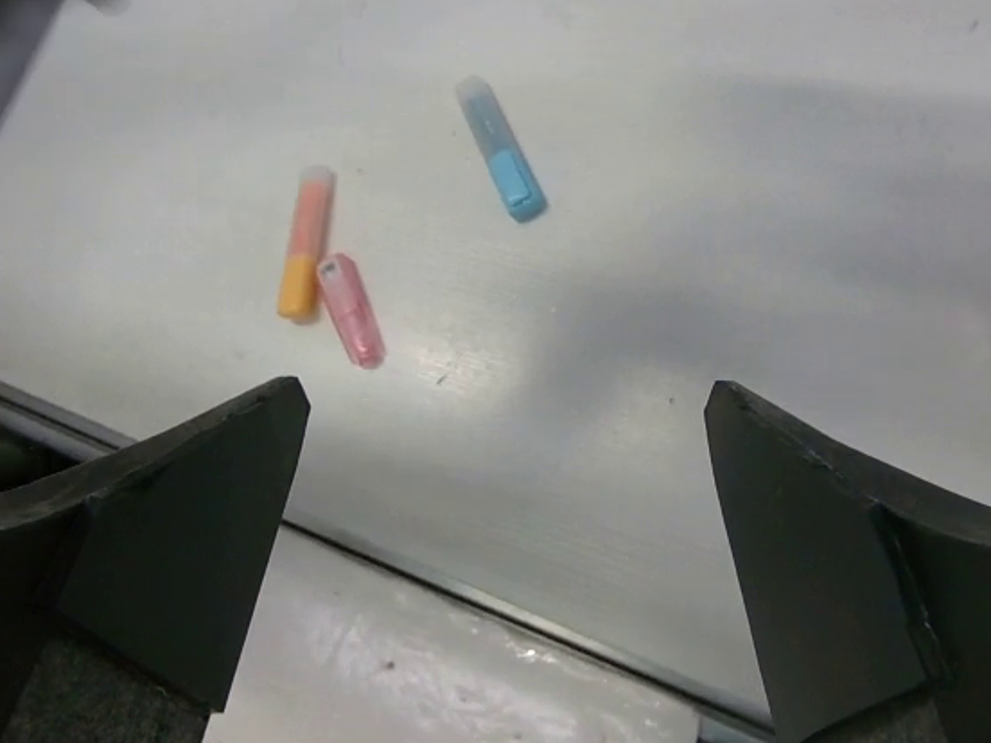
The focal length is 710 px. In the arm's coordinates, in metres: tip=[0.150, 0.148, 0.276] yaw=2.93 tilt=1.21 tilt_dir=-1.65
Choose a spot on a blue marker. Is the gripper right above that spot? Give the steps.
Blue marker: pixel (510, 173)
Going straight down, the gripper lands at: (688, 485)
Gap right in the picture ≈ -0.098 m
Gap up in the picture ≈ 0.200 m
Picture right, in the arm's axes = (cos(yaw), sin(yaw)) = (cos(2.93), sin(2.93)) = (-0.978, 0.210)
Picture up, in the arm's axes = (-sin(yaw), cos(yaw)) = (-0.210, -0.978)
Move = gap right × picture right + gap up × picture up = -0.098 × (-0.978, 0.210) + 0.200 × (-0.210, -0.978) = (0.054, -0.216) m
New position = tip + move = (0.150, 0.148) + (0.054, -0.216) = (0.204, -0.068) m
Length of the move = √(0.054² + (-0.216)²) = 0.223 m
Lined up (within 0.02 m)? 0.223 ≥ 0.02, so no
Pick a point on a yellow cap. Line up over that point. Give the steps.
Yellow cap: pixel (300, 277)
Going straight down, the gripper lands at: (688, 485)
Gap right in the picture ≈ -0.254 m
Gap up in the picture ≈ 0.146 m
Picture right, in the arm's axes = (cos(yaw), sin(yaw)) = (cos(2.93), sin(2.93)) = (-0.978, 0.210)
Picture up, in the arm's axes = (-sin(yaw), cos(yaw)) = (-0.210, -0.978)
Move = gap right × picture right + gap up × picture up = -0.254 × (-0.978, 0.210) + 0.146 × (-0.210, -0.978) = (0.218, -0.196) m
New position = tip + move = (0.150, 0.148) + (0.218, -0.196) = (0.368, -0.048) m
Length of the move = √(0.218² + (-0.196)²) = 0.293 m
Lined up before the move (within 0.02 m)? 0.293 ≥ 0.02, so no
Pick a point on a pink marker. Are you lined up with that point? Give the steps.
Pink marker: pixel (343, 293)
Going straight down, the gripper lands at: (688, 485)
Gap right in the picture ≈ -0.222 m
Gap up in the picture ≈ 0.131 m
Picture right, in the arm's axes = (cos(yaw), sin(yaw)) = (cos(2.93), sin(2.93)) = (-0.978, 0.210)
Picture up, in the arm's axes = (-sin(yaw), cos(yaw)) = (-0.210, -0.978)
Move = gap right × picture right + gap up × picture up = -0.222 × (-0.978, 0.210) + 0.131 × (-0.210, -0.978) = (0.190, -0.175) m
New position = tip + move = (0.150, 0.148) + (0.190, -0.175) = (0.340, -0.027) m
Length of the move = √(0.190² + (-0.175)²) = 0.258 m
Lined up (within 0.02 m)? 0.258 ≥ 0.02, so no
